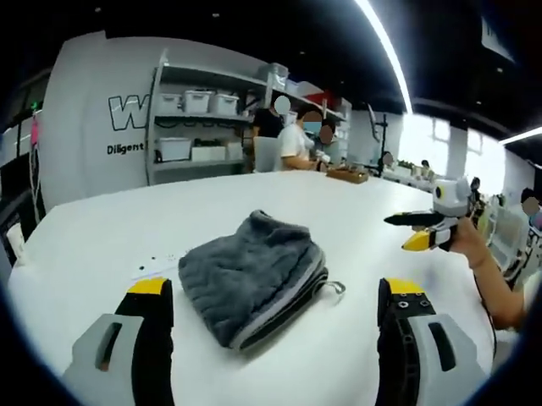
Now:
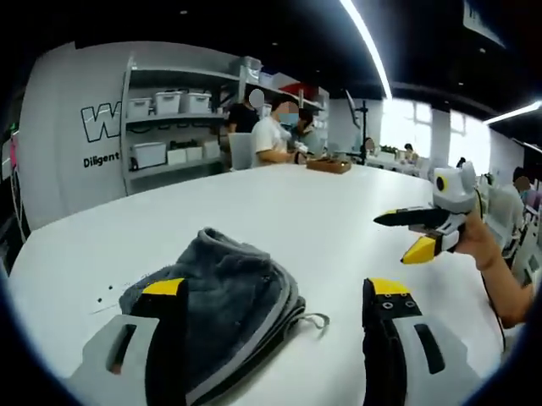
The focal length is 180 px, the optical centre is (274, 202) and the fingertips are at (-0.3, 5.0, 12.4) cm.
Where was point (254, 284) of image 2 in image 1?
[297, 248]
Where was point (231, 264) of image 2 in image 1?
[280, 234]
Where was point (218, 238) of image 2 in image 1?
[267, 218]
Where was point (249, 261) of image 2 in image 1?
[295, 232]
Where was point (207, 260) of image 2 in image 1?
[258, 233]
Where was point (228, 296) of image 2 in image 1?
[276, 257]
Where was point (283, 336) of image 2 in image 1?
[311, 295]
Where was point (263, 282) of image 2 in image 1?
[304, 247]
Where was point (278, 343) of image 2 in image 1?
[307, 300]
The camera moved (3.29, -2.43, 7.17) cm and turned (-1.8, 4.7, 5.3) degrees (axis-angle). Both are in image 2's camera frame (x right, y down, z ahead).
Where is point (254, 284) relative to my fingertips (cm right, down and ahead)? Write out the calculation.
Same point in image 1: (297, 248)
Lens distortion: too large to triangulate
Depth by eye: about 14.1 cm
Right of the camera: about -1.7 cm
Down from the camera: about 7.0 cm
From the fingertips = (right, down, depth) - fingertips = (-1.7, 7.0, 14.1) - (-0.3, 5.0, 12.4) = (-1.4, 2.0, 1.7) cm
Between the fingers? no
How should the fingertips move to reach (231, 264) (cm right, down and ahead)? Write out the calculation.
Same point in image 1: (280, 234)
Lens distortion: too large to triangulate
Depth by eye: about 15.8 cm
Right of the camera: about -4.0 cm
Down from the camera: about 5.8 cm
From the fingertips = (right, down, depth) - fingertips = (-4.0, 5.8, 15.8) - (-0.3, 5.0, 12.4) = (-3.7, 0.8, 3.4) cm
Between the fingers? no
